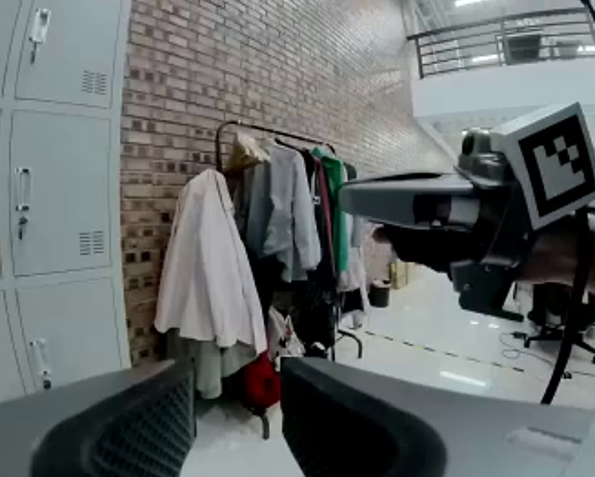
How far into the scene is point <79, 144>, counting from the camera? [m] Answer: 0.54 m from the camera.
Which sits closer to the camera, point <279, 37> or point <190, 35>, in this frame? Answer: Looks like point <190, 35>.
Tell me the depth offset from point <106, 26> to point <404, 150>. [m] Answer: Around 3.19 m deeper.
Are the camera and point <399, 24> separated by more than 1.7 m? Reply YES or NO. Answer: YES
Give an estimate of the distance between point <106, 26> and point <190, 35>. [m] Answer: About 0.75 m, straight-line.
